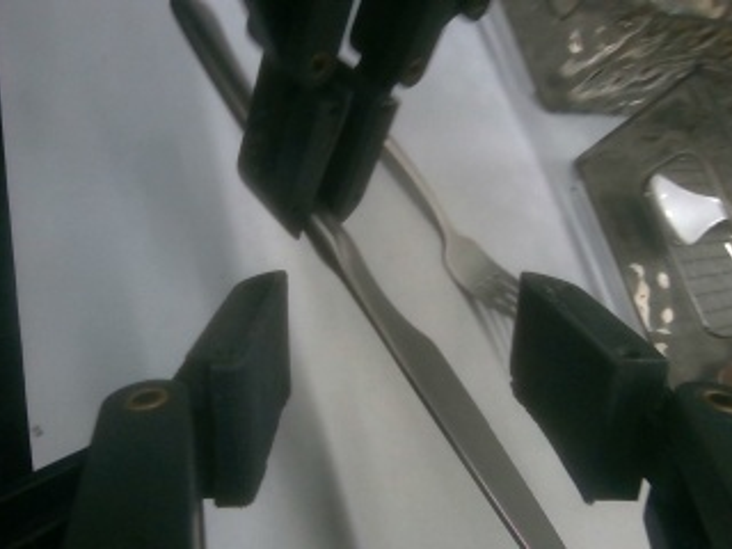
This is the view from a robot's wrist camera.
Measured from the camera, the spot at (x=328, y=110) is 11 centimetres away.
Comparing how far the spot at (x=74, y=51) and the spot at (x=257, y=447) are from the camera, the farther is the spot at (x=74, y=51).
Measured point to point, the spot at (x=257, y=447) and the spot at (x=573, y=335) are 5 centimetres apart.
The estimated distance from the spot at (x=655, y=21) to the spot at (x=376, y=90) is 19 centimetres.
